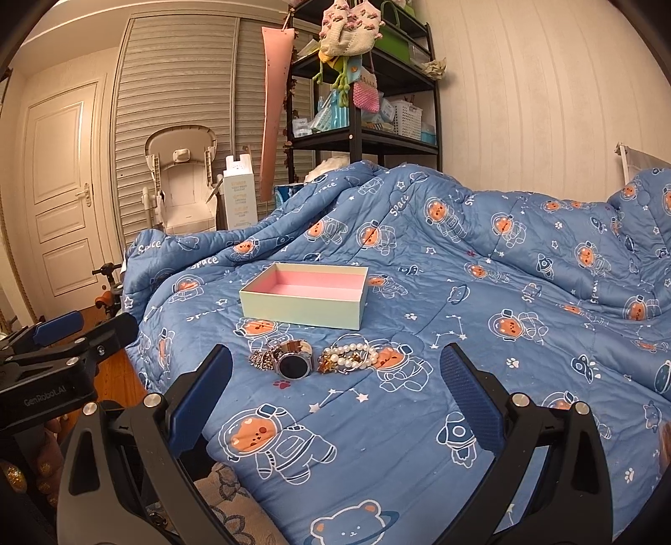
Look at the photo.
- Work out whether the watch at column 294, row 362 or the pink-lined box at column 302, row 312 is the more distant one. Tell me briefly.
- The pink-lined box is further.
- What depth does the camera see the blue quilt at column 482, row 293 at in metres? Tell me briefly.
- Around 0.442 metres.
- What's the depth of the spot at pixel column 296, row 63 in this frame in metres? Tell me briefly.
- I'd say 1.022 metres.
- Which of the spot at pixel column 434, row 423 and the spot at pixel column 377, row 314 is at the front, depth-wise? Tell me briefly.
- The nearer one is the spot at pixel column 434, row 423.
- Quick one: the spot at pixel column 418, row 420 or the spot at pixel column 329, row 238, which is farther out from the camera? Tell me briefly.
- The spot at pixel column 329, row 238 is more distant.
